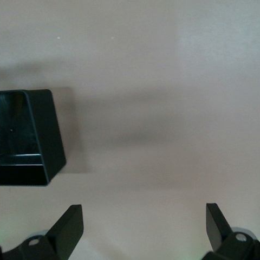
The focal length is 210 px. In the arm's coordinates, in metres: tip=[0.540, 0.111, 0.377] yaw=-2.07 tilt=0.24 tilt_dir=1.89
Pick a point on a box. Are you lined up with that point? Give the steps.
Box: pixel (43, 130)
Where the gripper would land: (177, 111)
Gap right in the image ~ -0.316 m
Gap up in the image ~ -0.036 m
Image right, in the arm's axes = (cos(yaw), sin(yaw)) = (cos(-2.07), sin(-2.07)) = (-0.479, -0.878)
Image up, in the arm's axes = (-sin(yaw), cos(yaw)) = (0.878, -0.479)
Move = gap right * image right + gap up * image up = -0.316 * (-0.479, -0.878) + (-0.036) * (0.878, -0.479) = (0.120, 0.295) m
New position = tip + move = (0.540, 0.111) + (0.120, 0.295) = (0.660, 0.406) m
Distance to move = sqrt(0.120**2 + 0.295**2) = 0.318 m
Lined up (within 0.02 m)? 0.318 >= 0.02, so no
